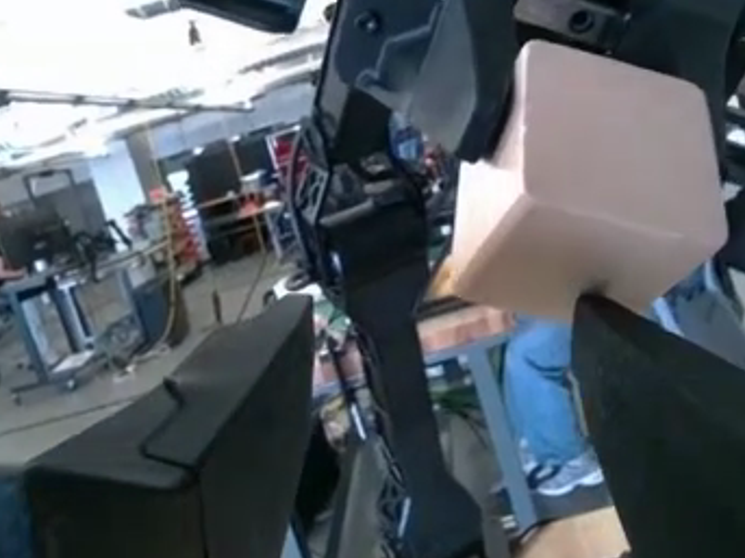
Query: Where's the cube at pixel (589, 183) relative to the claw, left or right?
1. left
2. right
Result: 2. right
